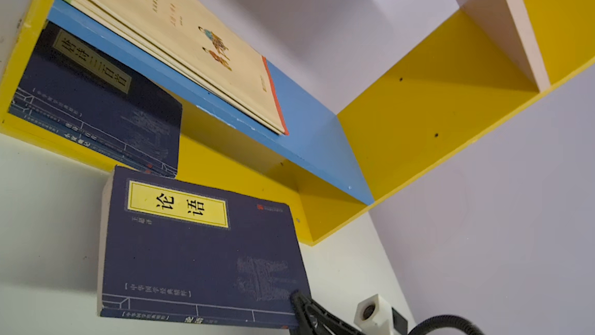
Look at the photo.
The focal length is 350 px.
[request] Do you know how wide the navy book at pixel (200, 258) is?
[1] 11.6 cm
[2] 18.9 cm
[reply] [1]
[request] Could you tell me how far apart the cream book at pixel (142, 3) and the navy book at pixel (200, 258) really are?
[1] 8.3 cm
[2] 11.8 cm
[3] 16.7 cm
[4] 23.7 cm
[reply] [4]
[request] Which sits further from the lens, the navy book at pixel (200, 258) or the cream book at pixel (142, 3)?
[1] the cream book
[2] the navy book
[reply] [1]
